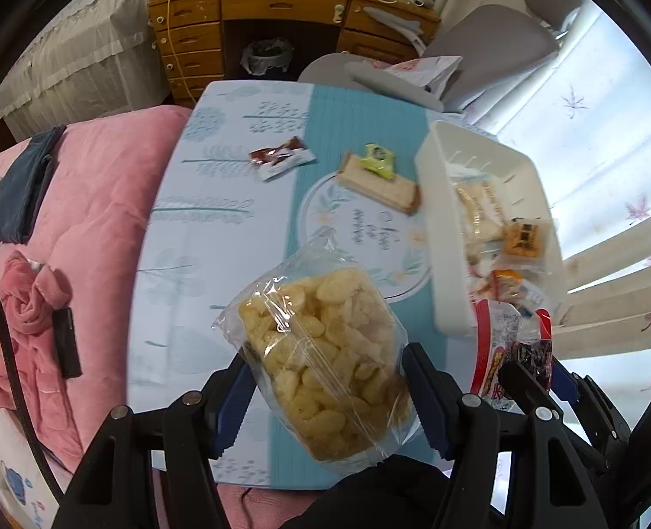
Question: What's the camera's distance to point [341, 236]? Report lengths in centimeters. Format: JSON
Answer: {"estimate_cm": 35.8}

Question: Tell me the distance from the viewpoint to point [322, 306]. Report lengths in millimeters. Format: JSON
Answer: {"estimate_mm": 98}

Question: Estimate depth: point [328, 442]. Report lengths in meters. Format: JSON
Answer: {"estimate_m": 0.090}

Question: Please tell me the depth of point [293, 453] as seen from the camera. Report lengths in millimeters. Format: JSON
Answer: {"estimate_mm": 270}

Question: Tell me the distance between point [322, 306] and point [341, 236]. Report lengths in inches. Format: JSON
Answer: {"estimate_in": 10.5}

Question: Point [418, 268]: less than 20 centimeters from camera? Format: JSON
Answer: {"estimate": false}

